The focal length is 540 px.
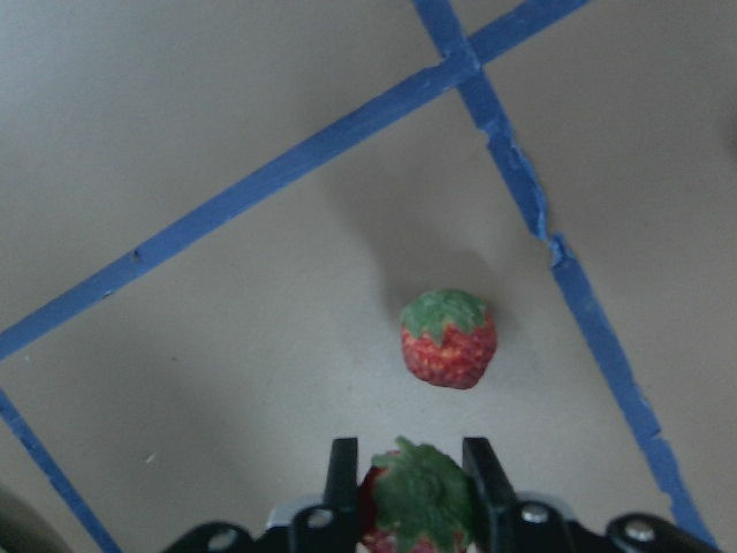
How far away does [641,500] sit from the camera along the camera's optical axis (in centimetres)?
19.9

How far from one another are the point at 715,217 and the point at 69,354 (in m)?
0.24

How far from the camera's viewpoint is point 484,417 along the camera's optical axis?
0.20 metres

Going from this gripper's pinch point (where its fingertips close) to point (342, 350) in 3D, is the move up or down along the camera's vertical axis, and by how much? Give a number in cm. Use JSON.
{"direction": "up", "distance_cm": 3.1}

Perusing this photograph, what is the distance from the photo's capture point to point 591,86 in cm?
16.4

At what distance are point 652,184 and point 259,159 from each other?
0.13 m

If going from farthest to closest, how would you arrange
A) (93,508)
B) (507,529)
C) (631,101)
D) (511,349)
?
(93,508)
(511,349)
(631,101)
(507,529)

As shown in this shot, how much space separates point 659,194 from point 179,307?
17.4cm

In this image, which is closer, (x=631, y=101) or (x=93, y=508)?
(x=631, y=101)

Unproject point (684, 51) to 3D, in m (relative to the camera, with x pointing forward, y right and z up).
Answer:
(0.157, 0.093, 0.067)

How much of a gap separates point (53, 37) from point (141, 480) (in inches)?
7.07

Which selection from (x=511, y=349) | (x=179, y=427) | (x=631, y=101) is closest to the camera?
(x=631, y=101)

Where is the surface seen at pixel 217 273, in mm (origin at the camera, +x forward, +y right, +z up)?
(200, -57, 2)

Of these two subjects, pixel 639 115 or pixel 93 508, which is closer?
pixel 639 115

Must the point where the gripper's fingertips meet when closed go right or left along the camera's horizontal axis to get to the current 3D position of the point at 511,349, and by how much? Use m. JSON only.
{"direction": "right", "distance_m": 0.038}

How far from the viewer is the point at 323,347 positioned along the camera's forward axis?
20.2 cm

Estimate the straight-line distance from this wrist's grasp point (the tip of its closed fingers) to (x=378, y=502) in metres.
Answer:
0.03

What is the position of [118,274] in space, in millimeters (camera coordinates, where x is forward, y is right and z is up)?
(207, -98, 1)

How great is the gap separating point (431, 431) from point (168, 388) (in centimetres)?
10.7

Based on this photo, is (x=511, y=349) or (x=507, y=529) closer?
(x=507, y=529)

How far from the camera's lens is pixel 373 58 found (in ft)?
0.56

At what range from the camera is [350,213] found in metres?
0.19

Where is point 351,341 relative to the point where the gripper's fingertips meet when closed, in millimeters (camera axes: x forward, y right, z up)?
(39, -19, 34)

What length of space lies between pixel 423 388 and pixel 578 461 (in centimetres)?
6.3

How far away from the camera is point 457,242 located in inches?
7.21

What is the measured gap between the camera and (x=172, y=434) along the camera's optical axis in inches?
8.82

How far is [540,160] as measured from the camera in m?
0.17
